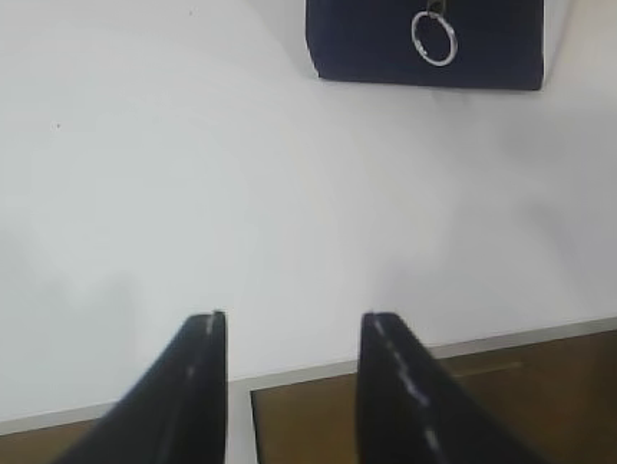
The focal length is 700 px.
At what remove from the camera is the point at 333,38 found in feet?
1.259

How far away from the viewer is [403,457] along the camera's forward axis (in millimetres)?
88

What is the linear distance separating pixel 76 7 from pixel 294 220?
8.86 inches

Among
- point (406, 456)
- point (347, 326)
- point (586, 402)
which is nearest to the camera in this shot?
point (406, 456)

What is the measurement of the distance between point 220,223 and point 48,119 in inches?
5.10

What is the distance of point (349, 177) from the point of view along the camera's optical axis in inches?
15.57

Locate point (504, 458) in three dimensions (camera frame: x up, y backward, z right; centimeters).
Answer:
(-2.4, -7.9, 2.1)

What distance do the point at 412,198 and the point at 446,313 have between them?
6.7cm

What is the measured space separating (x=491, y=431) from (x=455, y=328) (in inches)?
10.81

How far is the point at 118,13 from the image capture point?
463 millimetres

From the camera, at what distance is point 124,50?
1.456ft

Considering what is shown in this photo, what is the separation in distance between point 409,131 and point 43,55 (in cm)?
23.8

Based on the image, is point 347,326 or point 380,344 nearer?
point 380,344

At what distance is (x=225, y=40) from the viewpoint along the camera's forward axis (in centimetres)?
44.9

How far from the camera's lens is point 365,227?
0.380 meters

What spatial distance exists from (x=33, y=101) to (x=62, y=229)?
0.310ft

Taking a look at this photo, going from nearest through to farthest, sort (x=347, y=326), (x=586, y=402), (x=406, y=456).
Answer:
1. (x=406, y=456)
2. (x=347, y=326)
3. (x=586, y=402)

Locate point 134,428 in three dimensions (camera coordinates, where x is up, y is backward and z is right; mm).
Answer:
(-22, -83, -20)

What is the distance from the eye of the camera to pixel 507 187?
39.0 centimetres

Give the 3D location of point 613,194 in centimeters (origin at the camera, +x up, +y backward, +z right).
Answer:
(2.0, -38.5, 16.2)

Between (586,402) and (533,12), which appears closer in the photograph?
(533,12)

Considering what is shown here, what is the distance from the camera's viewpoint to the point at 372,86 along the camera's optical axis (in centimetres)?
42.7

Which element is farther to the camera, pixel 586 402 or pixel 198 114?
pixel 586 402
